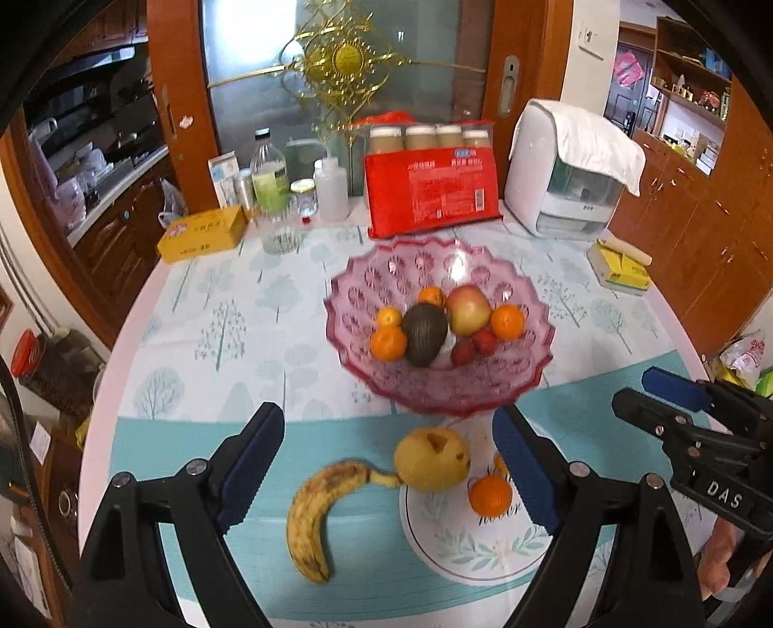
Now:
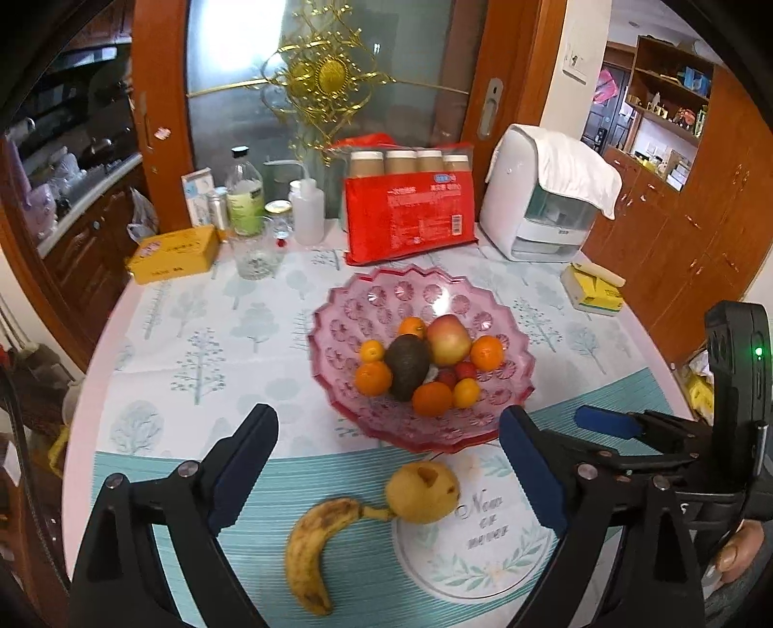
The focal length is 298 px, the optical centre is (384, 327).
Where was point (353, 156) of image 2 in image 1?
[372, 133]
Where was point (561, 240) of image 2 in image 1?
[586, 216]
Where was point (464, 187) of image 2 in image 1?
[485, 162]
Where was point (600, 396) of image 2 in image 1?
[627, 374]
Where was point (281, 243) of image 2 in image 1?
[306, 220]
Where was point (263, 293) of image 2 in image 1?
[287, 267]
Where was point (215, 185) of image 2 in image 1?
[240, 167]
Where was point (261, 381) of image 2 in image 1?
[281, 348]
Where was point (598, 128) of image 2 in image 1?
[626, 111]
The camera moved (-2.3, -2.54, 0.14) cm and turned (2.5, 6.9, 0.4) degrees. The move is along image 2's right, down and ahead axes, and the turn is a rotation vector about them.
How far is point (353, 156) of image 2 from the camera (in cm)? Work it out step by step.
Same point in image 1: (372, 133)
Lens distortion: too large to triangulate
Estimated depth: about 42.9 cm
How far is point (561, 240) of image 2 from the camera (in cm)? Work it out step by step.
Same point in image 1: (586, 216)
Lens distortion: too large to triangulate
Estimated depth: about 55.4 cm
